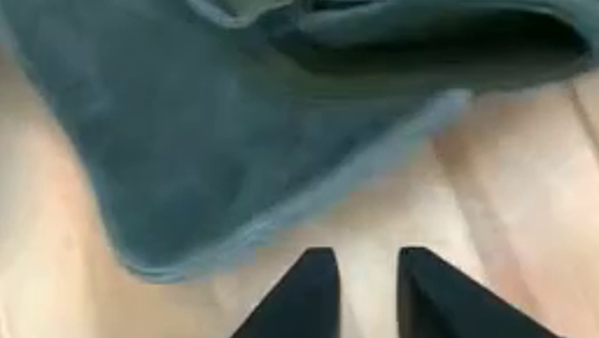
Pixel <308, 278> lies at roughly 10 cm from the camera.
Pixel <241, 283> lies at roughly 26 cm from the camera.
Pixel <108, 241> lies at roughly 26 cm from the camera.
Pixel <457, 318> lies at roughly 8 cm from the camera.
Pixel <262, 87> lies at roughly 24 cm from the camera.
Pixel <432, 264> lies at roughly 10 cm from the camera.
